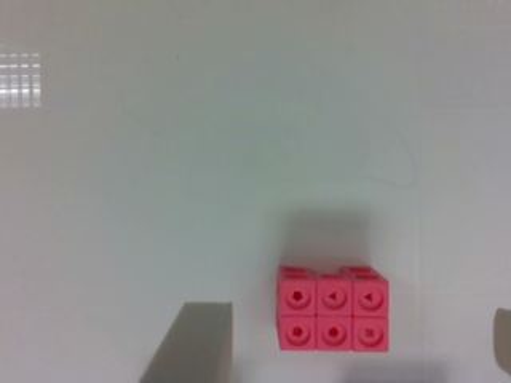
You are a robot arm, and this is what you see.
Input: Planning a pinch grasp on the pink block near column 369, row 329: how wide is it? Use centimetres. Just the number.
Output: 1.9
